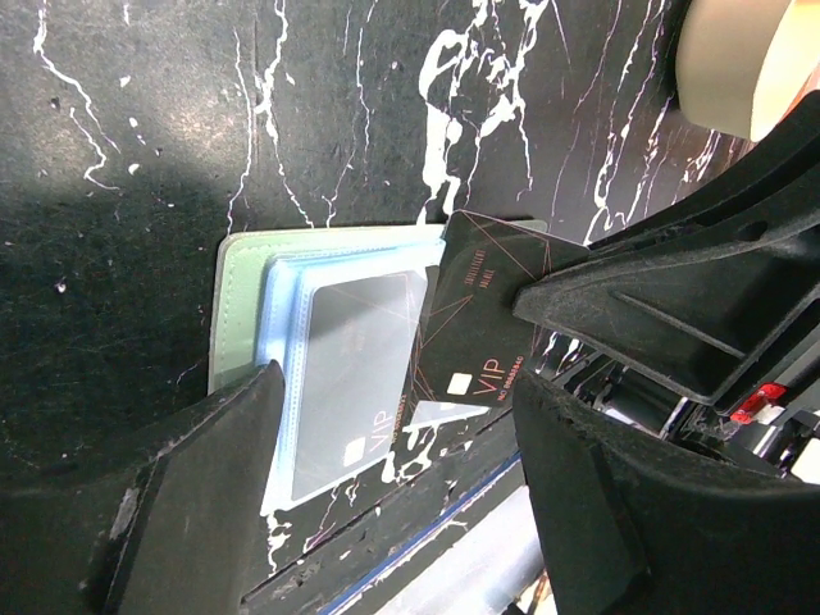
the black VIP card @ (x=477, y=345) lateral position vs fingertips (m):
right: 0.033
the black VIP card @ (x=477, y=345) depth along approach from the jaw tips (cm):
4.1
